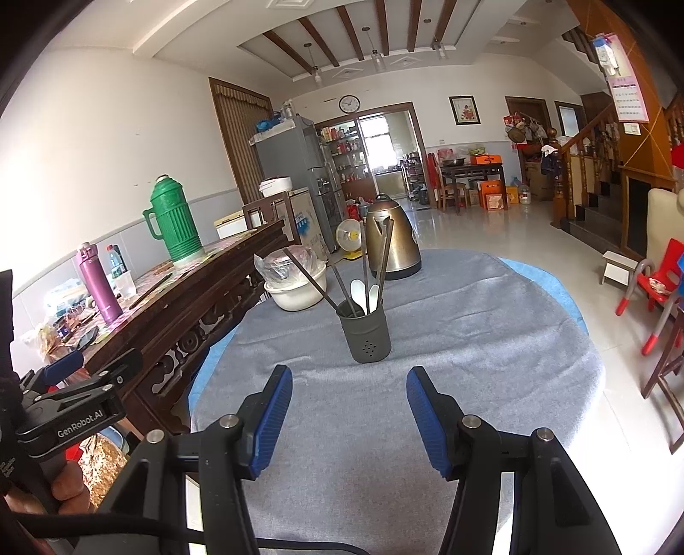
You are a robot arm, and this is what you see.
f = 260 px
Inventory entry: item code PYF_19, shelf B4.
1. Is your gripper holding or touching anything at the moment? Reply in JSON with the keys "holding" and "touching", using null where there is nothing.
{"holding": null, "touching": null}
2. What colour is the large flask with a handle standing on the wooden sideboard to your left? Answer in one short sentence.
The flask is green.
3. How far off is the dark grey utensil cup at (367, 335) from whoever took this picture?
17.0 inches, roughly.
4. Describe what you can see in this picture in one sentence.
An open two-jaw gripper faces a round table with a grey cover, on which stand a utensil holder, a metal kettle and a white bowl with a plastic bag, in a home with a carved wooden sideboard, a fridge and a staircase in view.
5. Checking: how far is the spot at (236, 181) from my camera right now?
95.3 inches, roughly.
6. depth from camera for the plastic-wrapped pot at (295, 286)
Estimated at 26.1 inches.
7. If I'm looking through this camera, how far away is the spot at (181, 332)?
It's about 22.1 inches away.
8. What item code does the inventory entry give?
Item code PYF_19
